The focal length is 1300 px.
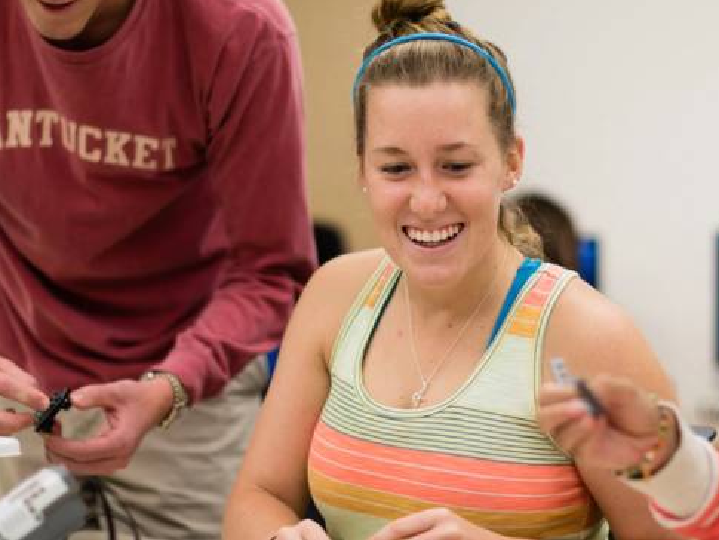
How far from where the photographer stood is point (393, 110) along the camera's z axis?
163 centimetres

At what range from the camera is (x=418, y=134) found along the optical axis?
63.5 inches

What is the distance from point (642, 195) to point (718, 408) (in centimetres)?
70

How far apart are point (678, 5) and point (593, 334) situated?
2.59m

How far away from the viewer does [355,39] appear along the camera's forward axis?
187 cm

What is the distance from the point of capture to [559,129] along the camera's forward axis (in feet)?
13.7

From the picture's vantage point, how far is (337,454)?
1625 millimetres

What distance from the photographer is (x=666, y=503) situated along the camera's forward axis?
1.25 m

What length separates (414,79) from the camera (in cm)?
164

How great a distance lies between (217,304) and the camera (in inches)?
77.9

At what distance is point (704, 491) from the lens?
1.24 meters

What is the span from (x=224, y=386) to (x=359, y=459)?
1.53 ft

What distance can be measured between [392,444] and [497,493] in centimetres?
15

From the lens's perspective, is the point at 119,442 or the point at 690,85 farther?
the point at 690,85

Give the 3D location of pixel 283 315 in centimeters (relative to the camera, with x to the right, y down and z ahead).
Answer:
(-12, 7, 203)

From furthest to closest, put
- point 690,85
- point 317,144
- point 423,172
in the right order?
point 317,144 > point 690,85 > point 423,172

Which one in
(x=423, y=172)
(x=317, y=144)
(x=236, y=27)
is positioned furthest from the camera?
(x=317, y=144)

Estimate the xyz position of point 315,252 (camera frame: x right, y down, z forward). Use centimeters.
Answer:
(-7, -3, 212)

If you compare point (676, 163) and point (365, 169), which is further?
point (676, 163)

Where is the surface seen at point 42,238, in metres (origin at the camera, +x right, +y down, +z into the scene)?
(-0.49, -0.05, 2.01)

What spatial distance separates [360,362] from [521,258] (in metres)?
0.25

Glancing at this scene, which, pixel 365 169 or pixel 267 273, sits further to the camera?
pixel 267 273

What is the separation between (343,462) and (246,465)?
0.17m
